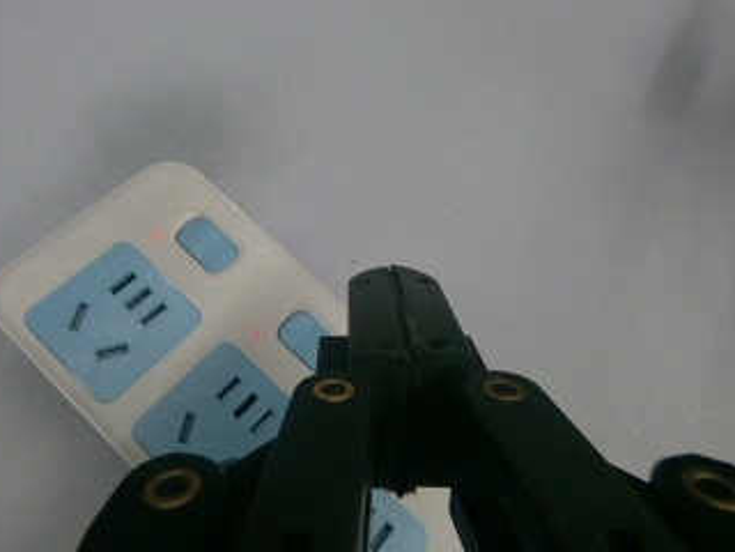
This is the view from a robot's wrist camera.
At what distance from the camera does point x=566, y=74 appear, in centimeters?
25.4 cm, roughly.
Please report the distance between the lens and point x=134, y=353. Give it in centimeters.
12.9 cm, roughly.
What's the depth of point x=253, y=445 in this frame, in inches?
I'd estimate 5.0 in.
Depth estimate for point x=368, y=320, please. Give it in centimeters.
Roughly 8.5 cm.
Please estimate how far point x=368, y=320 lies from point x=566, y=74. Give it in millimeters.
They're about 224 mm apart.
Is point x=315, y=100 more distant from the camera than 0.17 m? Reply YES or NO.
YES
